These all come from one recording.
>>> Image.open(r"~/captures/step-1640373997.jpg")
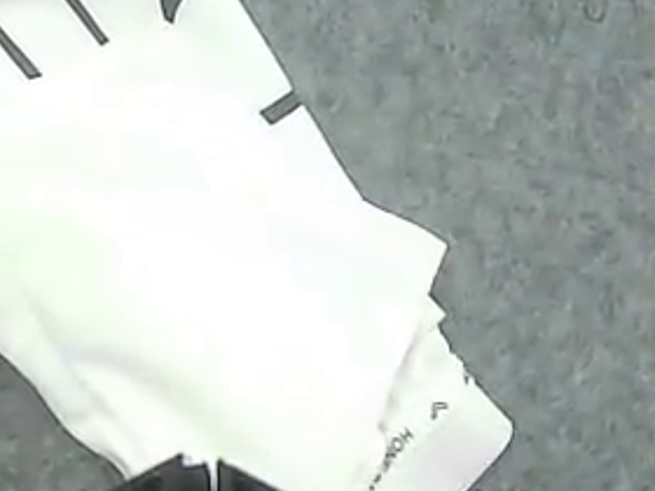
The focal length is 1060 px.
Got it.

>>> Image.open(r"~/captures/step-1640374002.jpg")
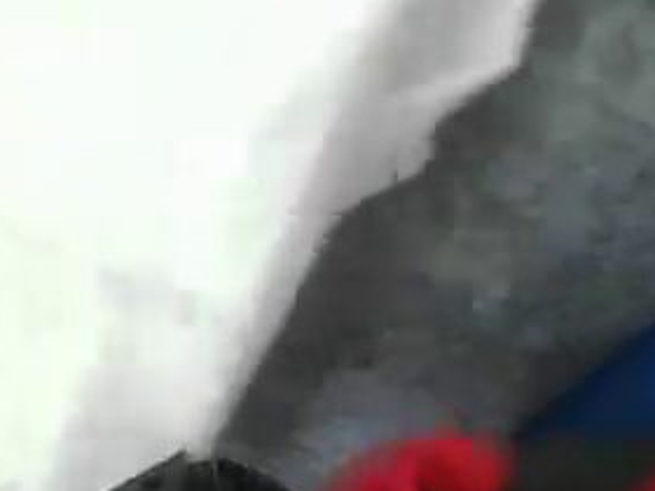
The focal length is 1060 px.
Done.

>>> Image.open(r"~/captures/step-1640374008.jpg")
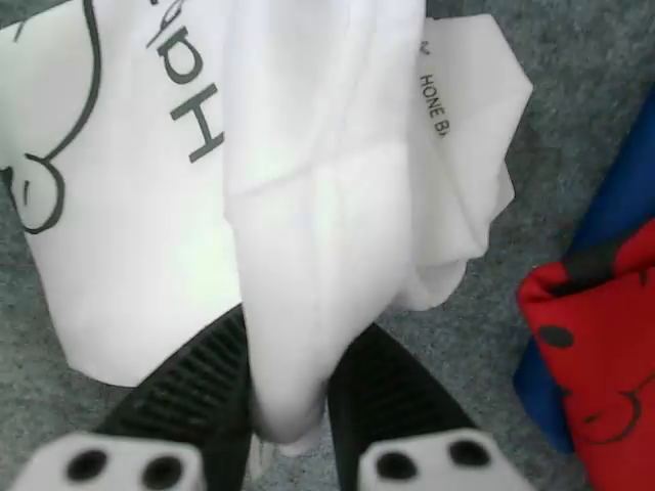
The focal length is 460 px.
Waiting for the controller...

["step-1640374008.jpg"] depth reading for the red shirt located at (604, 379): 0.152 m
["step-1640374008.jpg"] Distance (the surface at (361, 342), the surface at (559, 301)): 0.075 m
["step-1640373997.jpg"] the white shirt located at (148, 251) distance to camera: 0.286 m
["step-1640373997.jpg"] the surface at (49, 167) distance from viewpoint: 0.277 m
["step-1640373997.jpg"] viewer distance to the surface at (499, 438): 0.318 m
